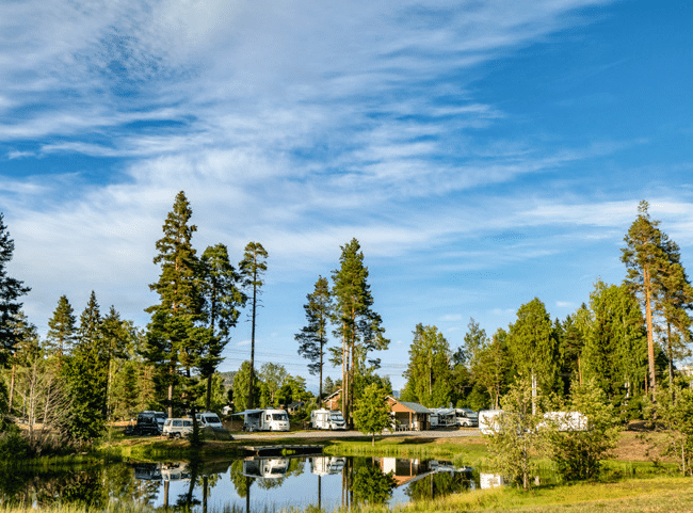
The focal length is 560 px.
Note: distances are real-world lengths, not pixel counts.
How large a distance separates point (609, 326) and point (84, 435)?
37.7 metres

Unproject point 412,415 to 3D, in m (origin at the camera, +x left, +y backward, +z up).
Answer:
(-7.28, -62.56, -17.64)

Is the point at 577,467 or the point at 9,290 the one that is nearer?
the point at 577,467

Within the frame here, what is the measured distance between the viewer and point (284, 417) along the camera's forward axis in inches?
2112

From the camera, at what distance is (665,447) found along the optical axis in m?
25.6

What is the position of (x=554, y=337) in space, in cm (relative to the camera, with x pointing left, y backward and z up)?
(-2139, -5781, -831)

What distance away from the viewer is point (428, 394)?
74.1 m

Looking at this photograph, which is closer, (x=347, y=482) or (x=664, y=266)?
(x=347, y=482)

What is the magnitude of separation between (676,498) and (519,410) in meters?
6.03

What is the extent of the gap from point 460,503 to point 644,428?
28471mm

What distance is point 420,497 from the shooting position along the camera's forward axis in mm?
22875

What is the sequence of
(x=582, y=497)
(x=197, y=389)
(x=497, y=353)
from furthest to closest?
1. (x=497, y=353)
2. (x=197, y=389)
3. (x=582, y=497)

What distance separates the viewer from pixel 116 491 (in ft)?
79.4

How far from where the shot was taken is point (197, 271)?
46.0 meters

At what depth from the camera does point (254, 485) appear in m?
26.6

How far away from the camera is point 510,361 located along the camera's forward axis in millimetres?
66062

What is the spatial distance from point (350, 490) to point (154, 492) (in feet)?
28.2

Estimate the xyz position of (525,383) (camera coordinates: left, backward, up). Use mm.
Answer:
(-6686, -21094, -4750)

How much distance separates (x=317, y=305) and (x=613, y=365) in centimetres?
3214

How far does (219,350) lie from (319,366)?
19.9 meters

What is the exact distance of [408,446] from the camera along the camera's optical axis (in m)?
41.6

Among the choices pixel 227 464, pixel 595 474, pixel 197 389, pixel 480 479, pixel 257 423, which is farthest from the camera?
pixel 257 423
